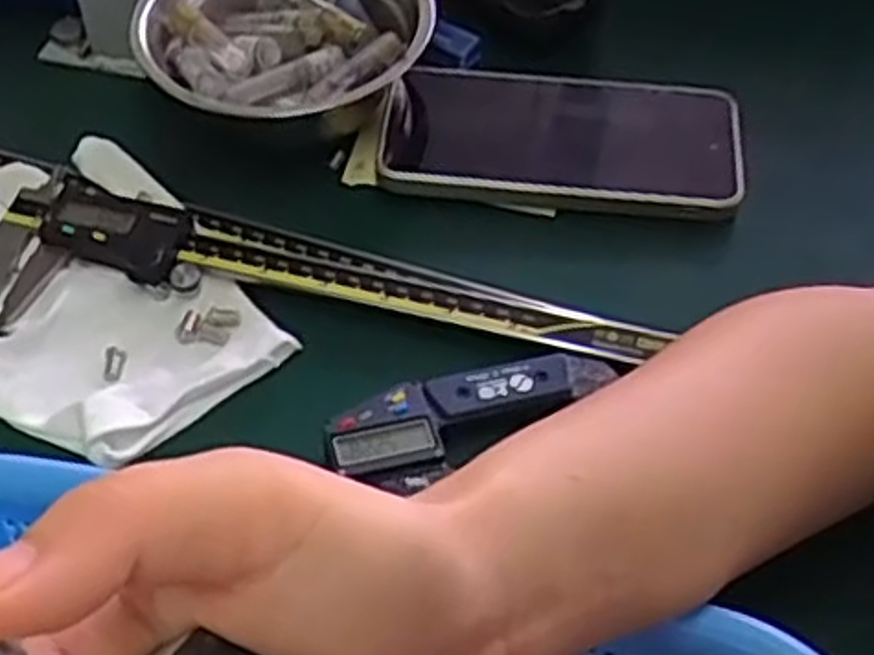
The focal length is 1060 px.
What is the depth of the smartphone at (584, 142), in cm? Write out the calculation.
Edge pixels: (380, 131), (742, 156)
True size across the view ~ 15.6 cm
Apparent size = sqrt((742 - 380)**2 + (156 - 131)**2) = 363 px
Distance = focal length * true size / apparent size = 1060 * 15.6 / 363 = 45.6 cm
